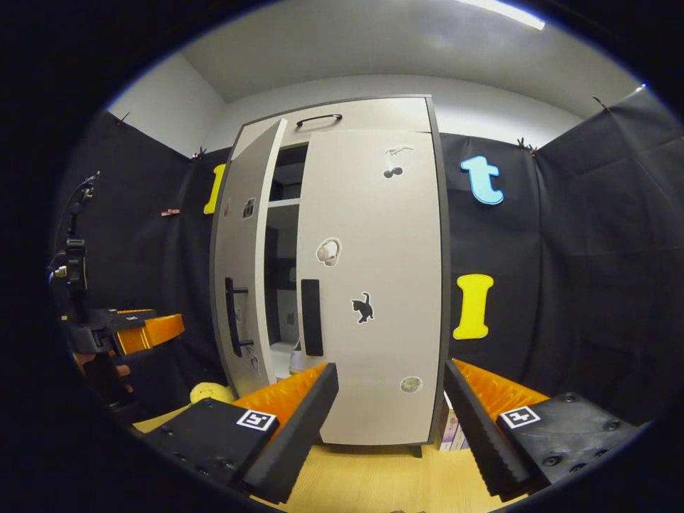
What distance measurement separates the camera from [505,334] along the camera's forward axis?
778 mm

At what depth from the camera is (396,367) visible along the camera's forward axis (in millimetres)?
364

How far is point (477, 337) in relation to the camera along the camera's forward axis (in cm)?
80.8

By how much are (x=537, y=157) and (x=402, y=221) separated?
3.716ft

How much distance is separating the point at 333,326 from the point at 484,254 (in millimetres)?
783

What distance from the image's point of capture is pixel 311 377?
125 mm

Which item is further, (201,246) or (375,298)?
(201,246)

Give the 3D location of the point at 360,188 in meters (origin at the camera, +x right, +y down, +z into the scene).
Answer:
(0.032, -0.145, 0.410)

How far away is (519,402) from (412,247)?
34.0 centimetres

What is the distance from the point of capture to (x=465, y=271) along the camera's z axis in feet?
2.788

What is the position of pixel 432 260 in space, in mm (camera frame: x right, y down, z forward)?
(156, 7, 372)

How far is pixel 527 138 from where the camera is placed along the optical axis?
0.838 m

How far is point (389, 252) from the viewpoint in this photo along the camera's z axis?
0.387m

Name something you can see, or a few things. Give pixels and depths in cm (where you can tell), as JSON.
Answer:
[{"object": "wooden floor", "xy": [371, 477]}, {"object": "white shoe cabinet", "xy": [358, 114], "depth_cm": 44.6}, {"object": "pale shoe", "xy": [295, 358]}]

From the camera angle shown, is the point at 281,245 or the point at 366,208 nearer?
the point at 366,208

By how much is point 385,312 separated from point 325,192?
0.273 meters

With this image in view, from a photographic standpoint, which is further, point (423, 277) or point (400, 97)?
point (400, 97)

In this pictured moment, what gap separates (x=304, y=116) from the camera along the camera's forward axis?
1.567ft
